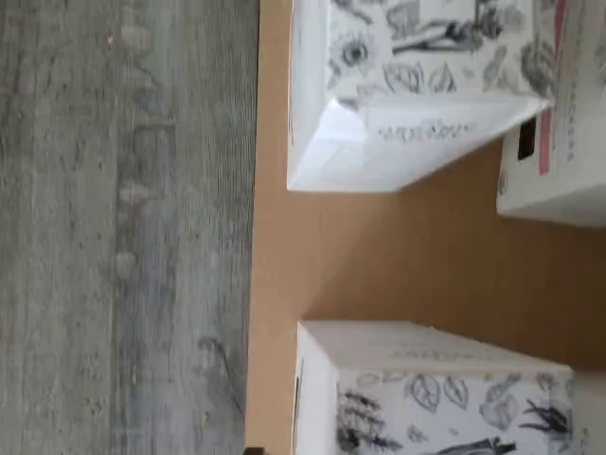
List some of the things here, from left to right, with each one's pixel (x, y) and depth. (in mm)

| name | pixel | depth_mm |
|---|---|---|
| white box | [363, 388] | 146 |
| white box | [384, 95] | 150 |
| white box | [554, 169] | 277 |

